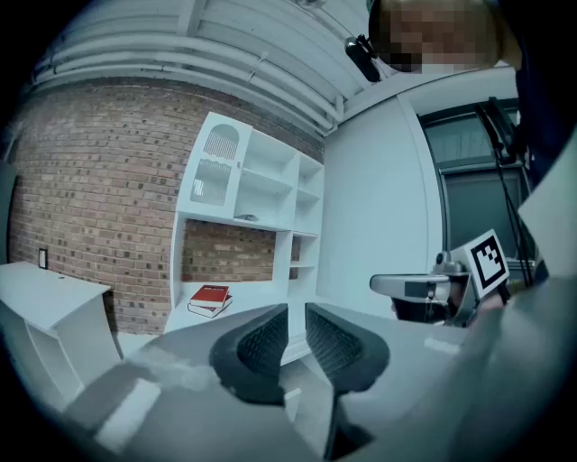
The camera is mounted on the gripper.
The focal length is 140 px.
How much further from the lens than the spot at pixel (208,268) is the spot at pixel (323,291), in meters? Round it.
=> Just about 0.4 m.
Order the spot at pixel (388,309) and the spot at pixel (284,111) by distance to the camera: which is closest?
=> The nearer one is the spot at pixel (388,309).
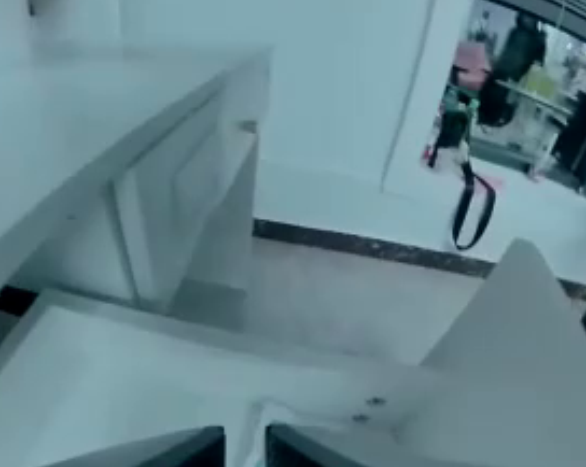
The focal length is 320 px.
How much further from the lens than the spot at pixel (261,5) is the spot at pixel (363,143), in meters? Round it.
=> Just about 0.2 m.
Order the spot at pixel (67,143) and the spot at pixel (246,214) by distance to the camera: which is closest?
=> The nearer one is the spot at pixel (67,143).
